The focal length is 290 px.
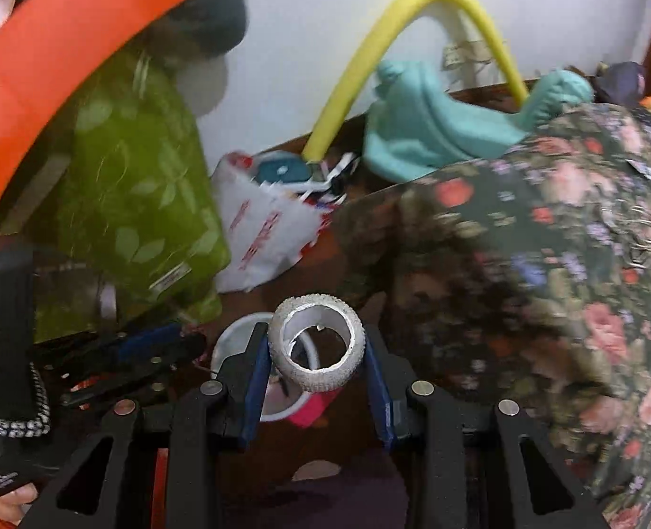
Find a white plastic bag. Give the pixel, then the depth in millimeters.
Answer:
(263,231), 601 millimeters

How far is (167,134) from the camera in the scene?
0.296 meters

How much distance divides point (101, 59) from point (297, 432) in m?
0.695

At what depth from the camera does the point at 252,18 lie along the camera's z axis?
44.9 centimetres

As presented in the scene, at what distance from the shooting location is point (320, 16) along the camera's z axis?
496 millimetres

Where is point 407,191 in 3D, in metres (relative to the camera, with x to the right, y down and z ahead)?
(0.064, -0.056, 0.215)

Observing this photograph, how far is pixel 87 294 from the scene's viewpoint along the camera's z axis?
308 millimetres

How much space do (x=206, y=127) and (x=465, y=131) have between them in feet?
2.112

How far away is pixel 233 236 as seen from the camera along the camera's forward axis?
601 mm

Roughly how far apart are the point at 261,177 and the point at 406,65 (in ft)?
1.530

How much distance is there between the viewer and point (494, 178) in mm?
203

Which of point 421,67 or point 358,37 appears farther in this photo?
point 358,37

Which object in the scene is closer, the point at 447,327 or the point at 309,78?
the point at 447,327

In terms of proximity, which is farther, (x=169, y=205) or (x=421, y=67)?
(x=421, y=67)

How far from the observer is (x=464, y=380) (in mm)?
224

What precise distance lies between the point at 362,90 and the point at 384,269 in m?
0.633

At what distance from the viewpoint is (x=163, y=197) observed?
0.253m

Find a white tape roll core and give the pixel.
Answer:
(316,348)

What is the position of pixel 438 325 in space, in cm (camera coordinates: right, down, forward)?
(10.7, 5.8, 25.7)
